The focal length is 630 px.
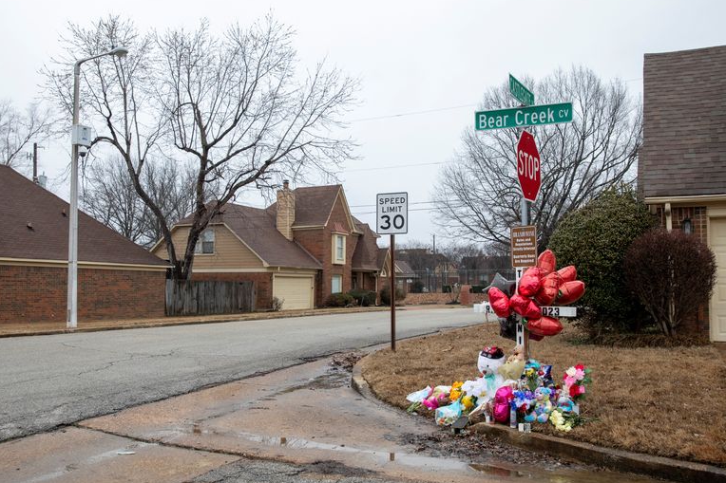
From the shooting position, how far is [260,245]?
36359 millimetres

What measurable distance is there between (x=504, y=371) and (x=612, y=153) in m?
30.5

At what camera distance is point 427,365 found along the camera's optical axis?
9.45 meters

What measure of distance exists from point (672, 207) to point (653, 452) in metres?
7.81

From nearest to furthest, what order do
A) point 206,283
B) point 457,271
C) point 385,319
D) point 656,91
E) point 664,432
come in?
point 664,432, point 656,91, point 385,319, point 206,283, point 457,271

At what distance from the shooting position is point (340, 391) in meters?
8.61

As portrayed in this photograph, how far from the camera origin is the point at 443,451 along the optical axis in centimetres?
566

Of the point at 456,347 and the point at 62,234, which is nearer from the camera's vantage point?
the point at 456,347

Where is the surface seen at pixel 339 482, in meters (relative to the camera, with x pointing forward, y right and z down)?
(4.80, -0.18, 1.83)

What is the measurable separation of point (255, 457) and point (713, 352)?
7.58 meters

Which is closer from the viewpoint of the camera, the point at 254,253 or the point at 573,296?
the point at 573,296

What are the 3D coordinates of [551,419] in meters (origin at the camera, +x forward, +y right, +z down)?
(5.86, 1.74, 1.65)

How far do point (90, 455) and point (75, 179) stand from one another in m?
16.2

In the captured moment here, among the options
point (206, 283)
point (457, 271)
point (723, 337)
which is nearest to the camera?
point (723, 337)

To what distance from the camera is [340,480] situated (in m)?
4.85

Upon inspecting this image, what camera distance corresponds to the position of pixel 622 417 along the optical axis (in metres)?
5.92

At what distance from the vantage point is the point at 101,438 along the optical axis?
606cm

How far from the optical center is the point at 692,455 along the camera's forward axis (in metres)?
4.87

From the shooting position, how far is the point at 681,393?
6.88 meters

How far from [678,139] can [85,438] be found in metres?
11.8

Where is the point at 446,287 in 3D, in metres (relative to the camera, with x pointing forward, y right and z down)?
(59.17, 7.78, 4.36)

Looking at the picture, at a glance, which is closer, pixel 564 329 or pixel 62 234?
pixel 564 329

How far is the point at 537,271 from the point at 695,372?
3.13 meters
